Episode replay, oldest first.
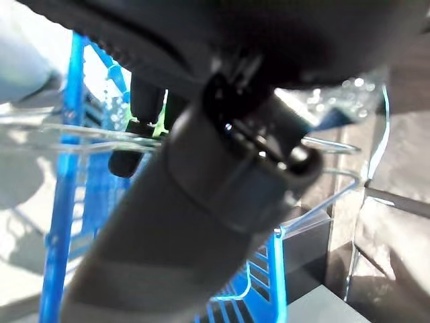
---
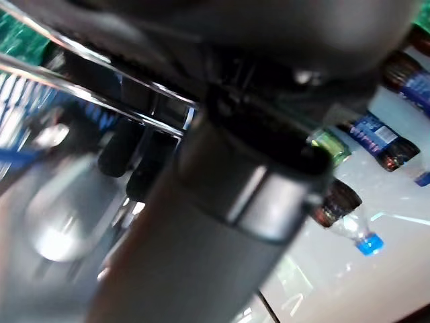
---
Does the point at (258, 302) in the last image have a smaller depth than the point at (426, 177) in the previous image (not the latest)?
Yes.
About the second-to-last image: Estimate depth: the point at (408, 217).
About 0.695 meters.
